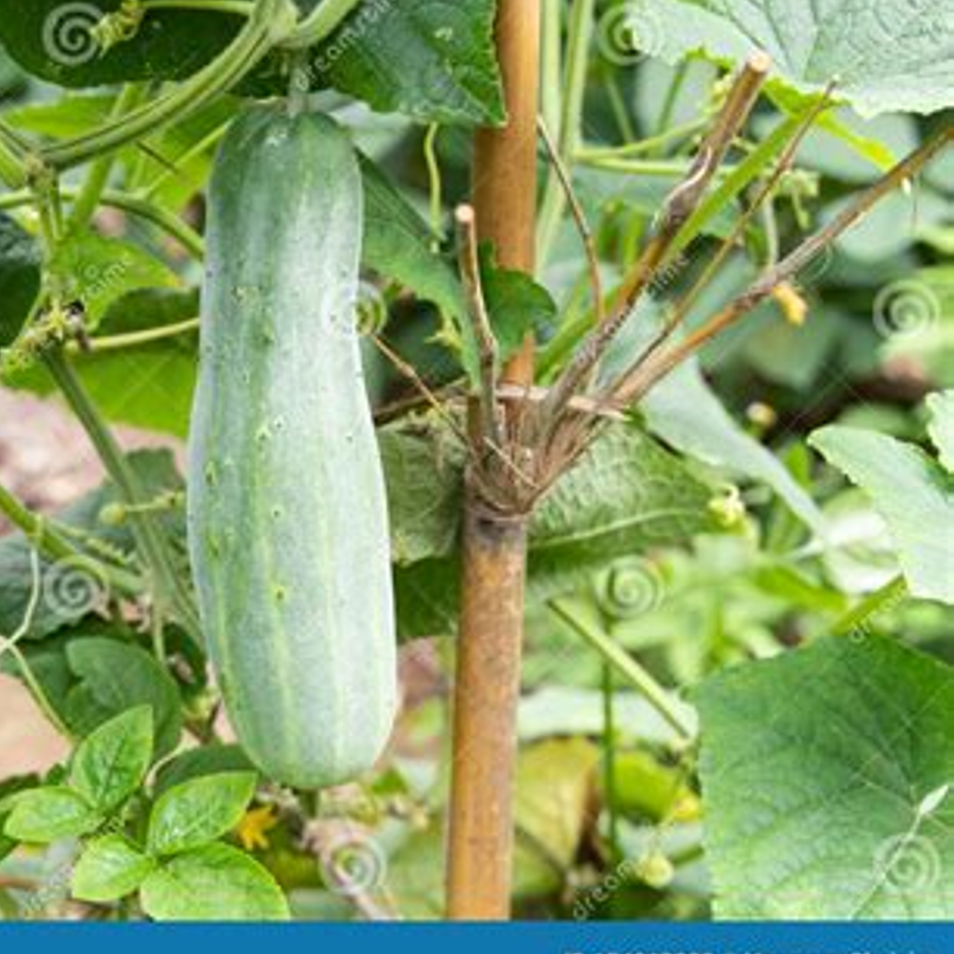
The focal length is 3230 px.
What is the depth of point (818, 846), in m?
0.946
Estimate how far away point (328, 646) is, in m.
0.901
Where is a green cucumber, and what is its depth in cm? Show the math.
Location: (291, 459)
Opposite edges: (266, 110), (310, 784)
Size in pixels = √((310 − 266)² + (784 − 110)²) = 675 px
Physical size ≈ 19.0 cm
Depth = focal length × physical size / size in pixels = 3230 × 19.0 / 675 = 90.9 cm
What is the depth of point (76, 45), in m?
0.961
